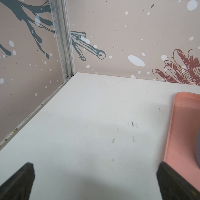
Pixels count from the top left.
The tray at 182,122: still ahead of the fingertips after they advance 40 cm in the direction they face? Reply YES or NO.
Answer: NO
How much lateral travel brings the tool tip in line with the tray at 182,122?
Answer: My estimate is 19.3 cm to the right.
